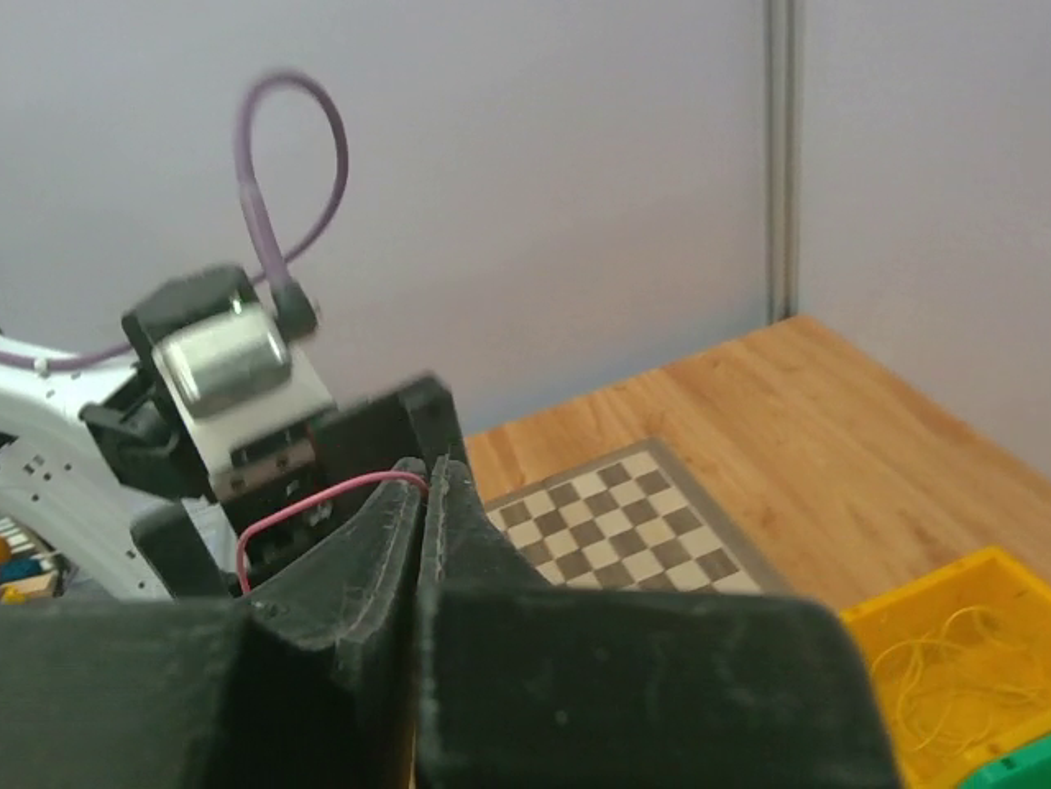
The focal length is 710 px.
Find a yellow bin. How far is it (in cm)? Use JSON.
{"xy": [992, 661], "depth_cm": 53.7}
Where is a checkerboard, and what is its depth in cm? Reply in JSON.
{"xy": [619, 526], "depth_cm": 71.5}
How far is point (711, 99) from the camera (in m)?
0.81
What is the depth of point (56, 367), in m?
0.44
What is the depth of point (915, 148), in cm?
66.9
